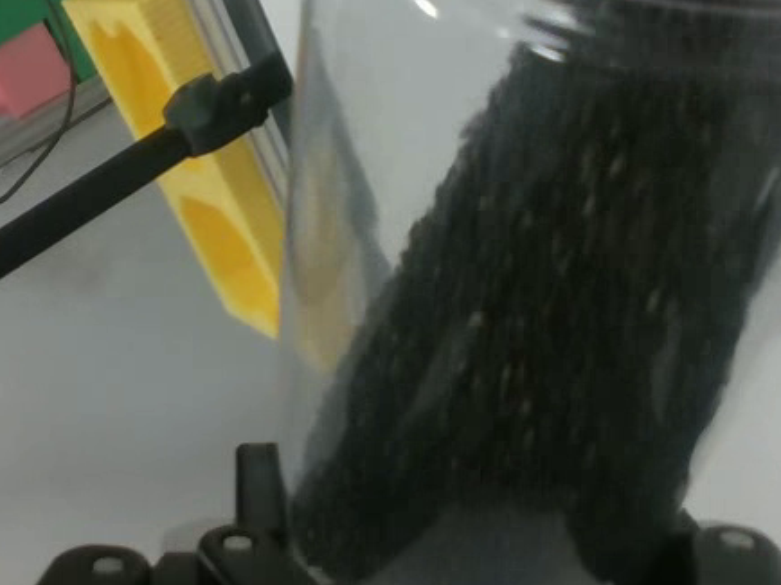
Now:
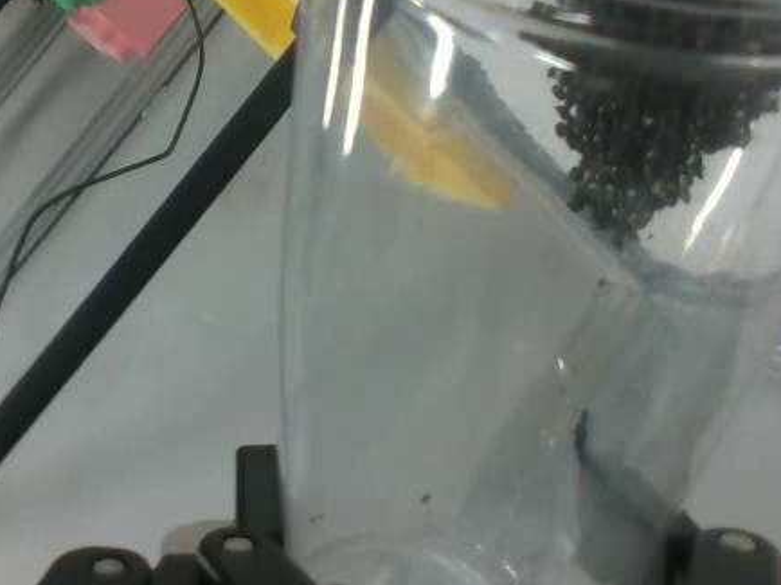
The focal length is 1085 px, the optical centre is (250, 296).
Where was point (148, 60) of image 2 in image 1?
[19, 122]
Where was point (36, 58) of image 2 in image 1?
out of view
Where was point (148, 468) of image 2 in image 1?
out of view
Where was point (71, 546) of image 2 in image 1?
out of view
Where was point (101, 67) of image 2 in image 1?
out of view
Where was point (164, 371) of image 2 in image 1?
out of view
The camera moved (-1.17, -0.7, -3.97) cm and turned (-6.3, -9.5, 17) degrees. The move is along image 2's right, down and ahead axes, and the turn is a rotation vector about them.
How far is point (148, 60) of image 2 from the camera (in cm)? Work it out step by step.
In image 1: (19, 122)
Lens distortion: small
With the camera's turn undone = (19, 122) rotated by (6.3, 9.5, -17) degrees = (139, 54)
Parallax in x = 139 − 148 = -9 px, too small to triangulate
Depth ≈ 239.5 cm
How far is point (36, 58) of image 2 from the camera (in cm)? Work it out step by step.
In image 1: out of view, so can't triangulate
Depth ≈ 333.5 cm
